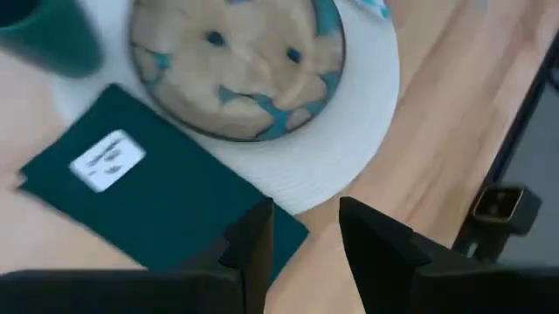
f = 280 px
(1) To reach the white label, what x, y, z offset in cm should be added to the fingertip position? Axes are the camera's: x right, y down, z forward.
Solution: (-17.2, -1.8, 15.0)
